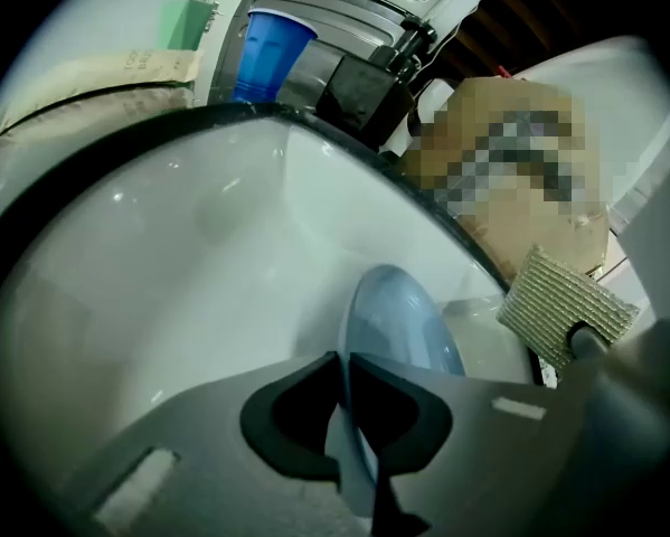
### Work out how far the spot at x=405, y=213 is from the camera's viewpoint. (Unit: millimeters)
From the viewpoint of this photo, the spot at x=405, y=213 is 180 millimeters away.

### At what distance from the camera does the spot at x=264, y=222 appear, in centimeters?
The spot at x=264, y=222 has a depth from the camera of 17.3 centimeters.

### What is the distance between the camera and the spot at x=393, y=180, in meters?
The spot at x=393, y=180 lies at roughly 0.156 meters from the camera.

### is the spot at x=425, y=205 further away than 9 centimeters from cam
yes

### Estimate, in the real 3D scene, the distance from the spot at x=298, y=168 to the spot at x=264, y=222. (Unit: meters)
Straight-line distance, the spot at x=298, y=168 to the spot at x=264, y=222: 0.068 meters.

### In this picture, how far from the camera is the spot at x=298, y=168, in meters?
Measured from the camera, the spot at x=298, y=168 is 0.163 meters away.

